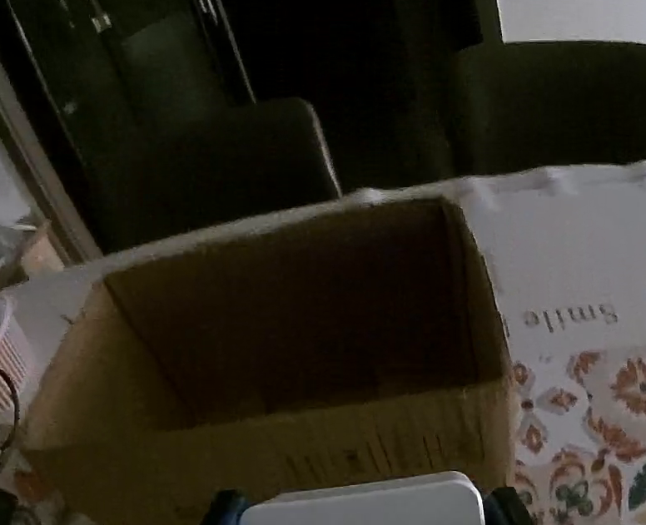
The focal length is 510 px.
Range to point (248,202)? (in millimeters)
699
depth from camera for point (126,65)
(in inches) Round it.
58
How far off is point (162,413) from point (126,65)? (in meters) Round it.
1.43
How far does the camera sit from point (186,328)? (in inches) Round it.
13
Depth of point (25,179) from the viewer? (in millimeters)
1591
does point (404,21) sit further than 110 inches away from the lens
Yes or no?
no
